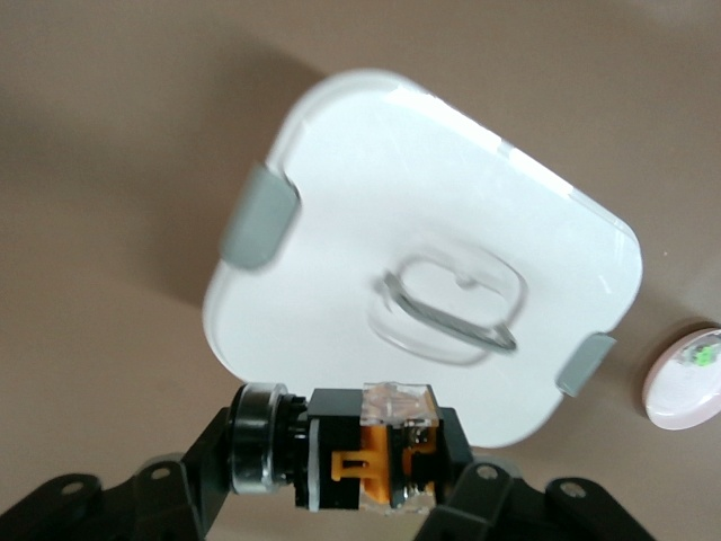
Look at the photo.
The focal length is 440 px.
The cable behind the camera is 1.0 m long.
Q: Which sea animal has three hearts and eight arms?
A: An octopus
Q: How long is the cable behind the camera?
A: 1.0 m
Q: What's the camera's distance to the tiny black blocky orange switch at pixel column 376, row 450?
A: 128 mm.
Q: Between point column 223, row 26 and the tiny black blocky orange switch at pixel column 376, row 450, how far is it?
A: 367 mm.
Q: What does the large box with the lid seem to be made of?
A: Plastic
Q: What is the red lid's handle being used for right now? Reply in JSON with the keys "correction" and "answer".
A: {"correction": "the lid is white, not red", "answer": "nothing; no one is gripping the handle"}
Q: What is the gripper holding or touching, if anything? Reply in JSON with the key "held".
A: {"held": "a small blocky black part with orange and clear pieces"}
